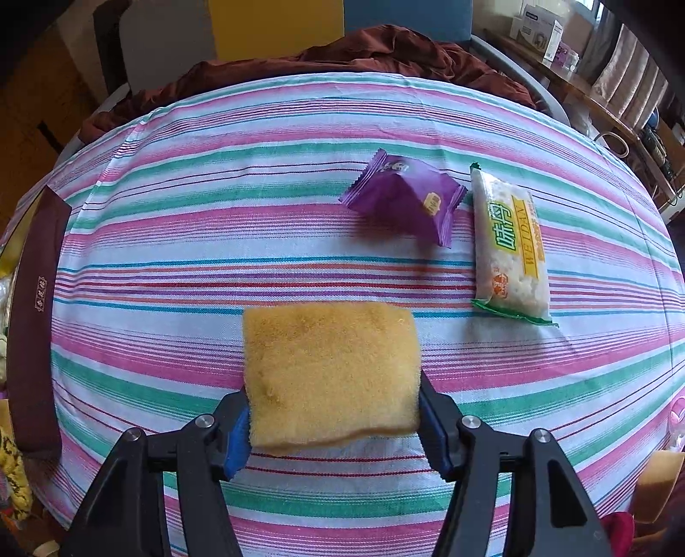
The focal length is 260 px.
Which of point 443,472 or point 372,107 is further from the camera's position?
point 372,107

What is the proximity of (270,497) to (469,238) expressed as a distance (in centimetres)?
17.9

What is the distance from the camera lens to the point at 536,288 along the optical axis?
0.113 m

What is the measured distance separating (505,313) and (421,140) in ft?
0.483

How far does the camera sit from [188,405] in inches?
4.44

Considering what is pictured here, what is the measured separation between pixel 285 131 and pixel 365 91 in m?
0.105

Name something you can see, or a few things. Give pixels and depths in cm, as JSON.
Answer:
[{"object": "purple snack packet", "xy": [402, 201], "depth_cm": 12.4}, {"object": "white-and-green cracker packet", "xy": [511, 244], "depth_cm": 12.0}, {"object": "yellow sponge", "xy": [329, 369], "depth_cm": 9.3}]

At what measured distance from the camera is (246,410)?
86 millimetres

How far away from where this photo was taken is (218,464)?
6.0 cm

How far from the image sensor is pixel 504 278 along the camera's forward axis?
11.4 cm

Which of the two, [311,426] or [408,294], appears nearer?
[311,426]

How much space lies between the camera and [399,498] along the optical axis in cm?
9.6

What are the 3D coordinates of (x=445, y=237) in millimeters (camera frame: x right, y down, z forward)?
(57, -33, 126)

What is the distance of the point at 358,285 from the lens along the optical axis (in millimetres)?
135

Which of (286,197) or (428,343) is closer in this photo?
(428,343)

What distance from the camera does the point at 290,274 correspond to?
13.7 cm

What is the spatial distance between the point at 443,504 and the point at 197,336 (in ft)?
0.505

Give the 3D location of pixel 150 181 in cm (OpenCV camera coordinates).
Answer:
(-16.4, -10.4, 17.1)
